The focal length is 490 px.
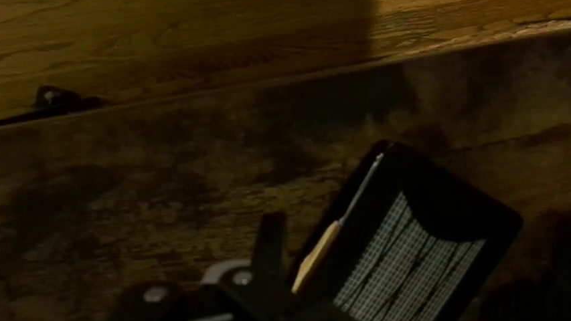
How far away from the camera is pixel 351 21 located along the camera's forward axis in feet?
3.216

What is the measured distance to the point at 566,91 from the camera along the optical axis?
0.807ft

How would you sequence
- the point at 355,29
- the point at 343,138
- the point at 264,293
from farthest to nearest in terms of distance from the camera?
the point at 355,29
the point at 343,138
the point at 264,293

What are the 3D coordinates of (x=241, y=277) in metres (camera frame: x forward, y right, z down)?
(0.114, -0.010, 0.027)

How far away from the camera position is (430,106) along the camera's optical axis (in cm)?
24.7

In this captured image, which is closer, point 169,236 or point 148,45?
point 169,236

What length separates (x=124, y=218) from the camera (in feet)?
0.842

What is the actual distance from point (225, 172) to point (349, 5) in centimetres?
80.1

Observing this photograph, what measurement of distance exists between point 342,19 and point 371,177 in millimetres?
806

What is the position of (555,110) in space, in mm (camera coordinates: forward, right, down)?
(248, 142, -26)

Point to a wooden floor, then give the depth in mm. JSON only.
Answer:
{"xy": [167, 15], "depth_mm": 976}

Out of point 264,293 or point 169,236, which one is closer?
point 264,293

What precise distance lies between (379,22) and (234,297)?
0.947m

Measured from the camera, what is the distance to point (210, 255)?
0.859ft

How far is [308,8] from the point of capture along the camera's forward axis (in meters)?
0.975

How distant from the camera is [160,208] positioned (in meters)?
0.256

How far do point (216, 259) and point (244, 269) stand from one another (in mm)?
150

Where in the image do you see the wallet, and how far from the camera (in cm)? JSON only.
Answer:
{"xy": [414, 263], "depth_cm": 23.4}

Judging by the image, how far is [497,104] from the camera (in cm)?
24.7
